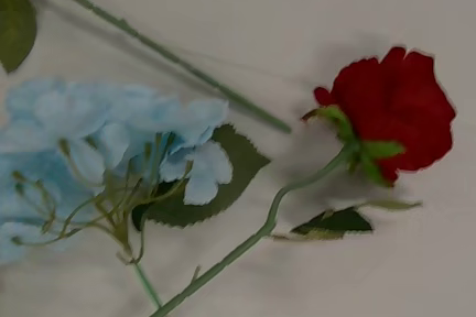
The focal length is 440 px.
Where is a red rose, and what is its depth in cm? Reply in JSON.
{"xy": [404, 98], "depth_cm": 26.7}
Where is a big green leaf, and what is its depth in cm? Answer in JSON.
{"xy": [245, 160], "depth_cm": 32.0}
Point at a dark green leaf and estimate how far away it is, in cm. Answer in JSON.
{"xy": [17, 18], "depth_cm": 29.5}
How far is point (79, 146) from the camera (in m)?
0.240
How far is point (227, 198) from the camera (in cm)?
32.1
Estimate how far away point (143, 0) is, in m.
0.313
